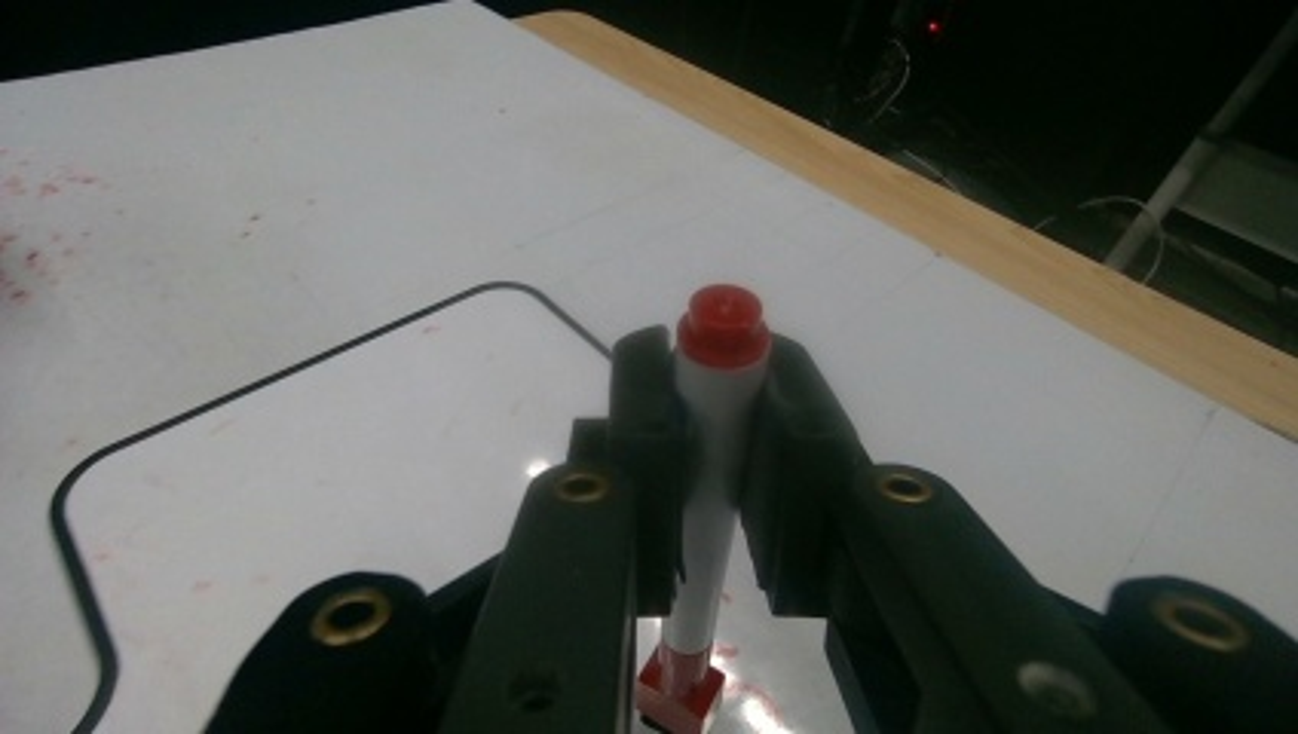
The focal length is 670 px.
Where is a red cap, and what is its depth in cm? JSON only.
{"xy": [724, 337], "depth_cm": 8.3}
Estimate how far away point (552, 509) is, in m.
0.068
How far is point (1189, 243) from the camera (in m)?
1.332
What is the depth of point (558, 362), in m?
0.235
